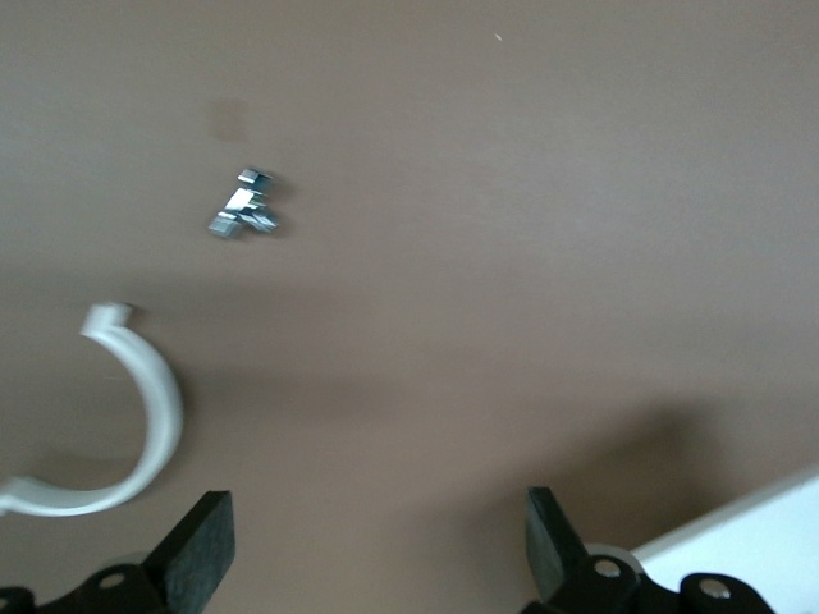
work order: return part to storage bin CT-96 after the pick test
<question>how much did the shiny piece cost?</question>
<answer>can't tell from a photo</answer>
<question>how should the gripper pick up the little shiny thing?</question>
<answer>close the fingers slowly and gently around its middle, since it's small and could slip away.</answer>
<question>How should I move — left/right, up/down — so the gripper aims at the metal clip located at column 245, row 206? Roughly is fine. Answer in a sentence.</question>
<answer>Aiming the tool tip at the metal clip located at column 245, row 206 without moving forward requires 114 millimeters left and 122 millimeters up.</answer>
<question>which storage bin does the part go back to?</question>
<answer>it goes back to bin CT-96.</answer>
<question>Would the spot located at column 755, row 537 remain out ahead of the end effector after it moves 190 millimeters forward? Return a boolean.</question>
<answer>false</answer>
<question>Is the metal clip located at column 245, row 206 still farther away than 330 millimeters along the line the tool tip is pointing? Return a boolean.</question>
<answer>false</answer>
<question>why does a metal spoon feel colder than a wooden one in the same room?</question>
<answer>metal conducts heat away from your hand faster than wood does.</answer>
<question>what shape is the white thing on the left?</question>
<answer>a curved hook, like a c facing left</answer>
